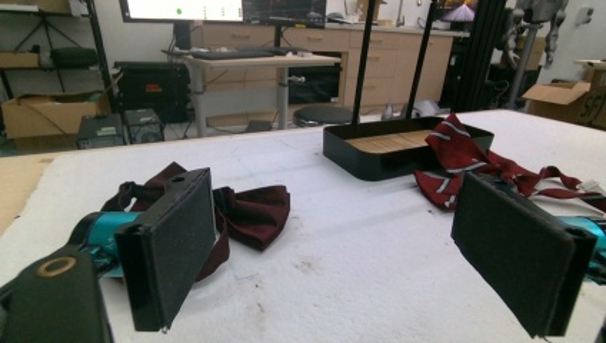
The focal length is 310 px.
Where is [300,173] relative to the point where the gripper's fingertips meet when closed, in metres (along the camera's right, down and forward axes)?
(-0.012, -0.005, 0.207)

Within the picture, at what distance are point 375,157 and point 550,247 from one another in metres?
0.237

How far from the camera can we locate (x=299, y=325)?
15.5cm

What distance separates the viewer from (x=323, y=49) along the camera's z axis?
2664 mm

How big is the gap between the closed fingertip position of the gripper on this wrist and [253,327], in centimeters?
8.7

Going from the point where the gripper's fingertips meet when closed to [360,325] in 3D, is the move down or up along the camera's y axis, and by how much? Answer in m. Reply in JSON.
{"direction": "down", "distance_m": 0.071}

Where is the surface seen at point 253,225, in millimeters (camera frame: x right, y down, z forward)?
(-34, 37, 216)

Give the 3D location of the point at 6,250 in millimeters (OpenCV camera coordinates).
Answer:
(-188, 50, 195)

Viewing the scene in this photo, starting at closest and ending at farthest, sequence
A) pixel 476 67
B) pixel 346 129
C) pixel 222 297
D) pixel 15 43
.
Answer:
pixel 222 297, pixel 346 129, pixel 476 67, pixel 15 43

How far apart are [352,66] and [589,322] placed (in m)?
2.889

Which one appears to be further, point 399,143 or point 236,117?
point 236,117

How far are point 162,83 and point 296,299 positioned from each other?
2673 mm

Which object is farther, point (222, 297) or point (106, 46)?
point (106, 46)

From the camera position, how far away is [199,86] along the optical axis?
5.526 feet

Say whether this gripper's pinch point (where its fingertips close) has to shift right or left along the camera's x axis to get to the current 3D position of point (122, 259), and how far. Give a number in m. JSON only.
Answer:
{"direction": "left", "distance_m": 0.046}

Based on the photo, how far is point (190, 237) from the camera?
0.081 m

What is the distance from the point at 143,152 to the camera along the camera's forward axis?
352mm

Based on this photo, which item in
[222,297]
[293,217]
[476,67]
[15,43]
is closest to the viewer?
[222,297]

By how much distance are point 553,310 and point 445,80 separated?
3.821 meters

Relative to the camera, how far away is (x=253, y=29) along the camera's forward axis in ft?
7.829

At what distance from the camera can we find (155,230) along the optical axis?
0.209ft

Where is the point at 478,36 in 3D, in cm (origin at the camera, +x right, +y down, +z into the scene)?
(81.2, -62.8, 143.1)

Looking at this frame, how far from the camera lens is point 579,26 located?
121.28 inches

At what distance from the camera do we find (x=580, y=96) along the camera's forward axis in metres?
1.792

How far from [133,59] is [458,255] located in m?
2.980

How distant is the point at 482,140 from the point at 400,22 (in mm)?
3145

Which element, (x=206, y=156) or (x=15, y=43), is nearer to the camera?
(x=206, y=156)
